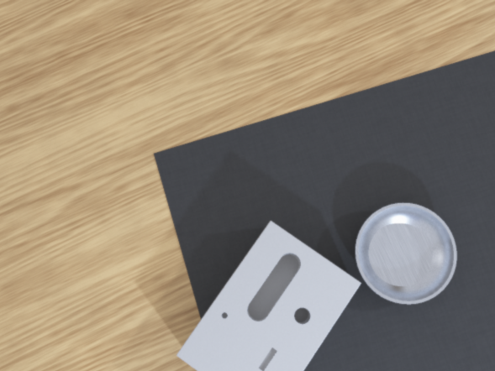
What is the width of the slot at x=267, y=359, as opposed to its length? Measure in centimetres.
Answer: about 0.5 cm
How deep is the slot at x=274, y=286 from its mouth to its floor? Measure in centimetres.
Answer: about 2.4 cm
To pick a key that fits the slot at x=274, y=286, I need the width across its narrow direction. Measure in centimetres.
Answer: about 1.9 cm
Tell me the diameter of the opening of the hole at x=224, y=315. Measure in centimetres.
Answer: about 0.5 cm
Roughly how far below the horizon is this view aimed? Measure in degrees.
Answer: about 78 deg
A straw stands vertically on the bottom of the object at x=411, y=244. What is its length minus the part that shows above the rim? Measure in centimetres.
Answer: about 1.9 cm
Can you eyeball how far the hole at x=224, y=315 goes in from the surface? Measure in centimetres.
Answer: about 0.6 cm
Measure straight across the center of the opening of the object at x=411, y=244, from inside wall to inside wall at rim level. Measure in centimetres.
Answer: about 8.6 cm
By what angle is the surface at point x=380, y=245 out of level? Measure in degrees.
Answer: about 0 deg
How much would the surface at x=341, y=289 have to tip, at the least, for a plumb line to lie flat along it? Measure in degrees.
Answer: about 90 deg
